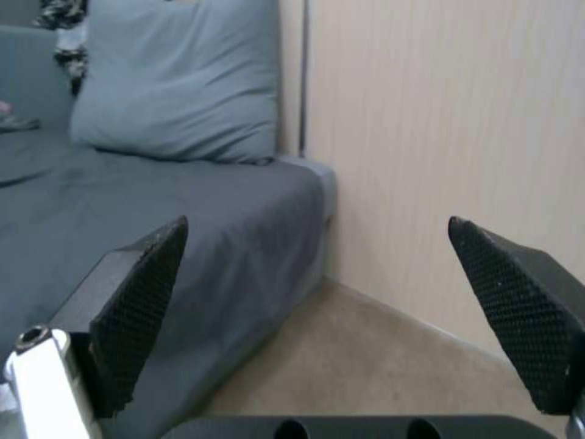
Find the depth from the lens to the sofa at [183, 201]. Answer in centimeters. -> Maybe 58.3 centimeters.
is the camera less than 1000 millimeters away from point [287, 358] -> yes
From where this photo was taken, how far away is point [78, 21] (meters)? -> Point [78, 21] sits about 1.245 meters away.
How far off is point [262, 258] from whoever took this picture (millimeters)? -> About 601 millimeters from the camera.
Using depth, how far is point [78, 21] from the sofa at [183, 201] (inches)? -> 44.6 inches or so.
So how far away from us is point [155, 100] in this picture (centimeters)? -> Roughly 83.9 centimeters from the viewpoint.
